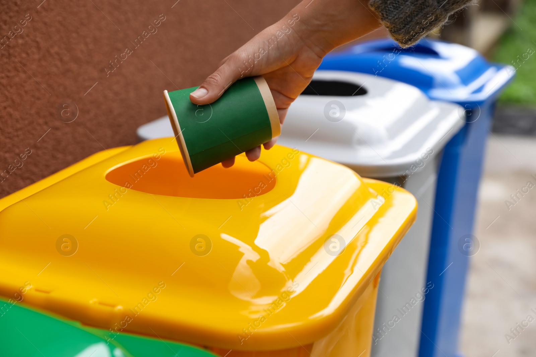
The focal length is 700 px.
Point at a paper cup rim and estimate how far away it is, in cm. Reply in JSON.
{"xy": [178, 134], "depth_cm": 61.7}
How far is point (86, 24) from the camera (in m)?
0.837
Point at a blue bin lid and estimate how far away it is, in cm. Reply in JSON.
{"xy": [427, 68], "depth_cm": 106.4}
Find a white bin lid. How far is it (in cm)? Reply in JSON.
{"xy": [371, 123], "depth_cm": 81.9}
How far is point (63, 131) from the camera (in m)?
0.831
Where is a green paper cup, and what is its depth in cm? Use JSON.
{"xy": [223, 123], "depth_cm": 62.2}
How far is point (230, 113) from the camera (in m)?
0.626
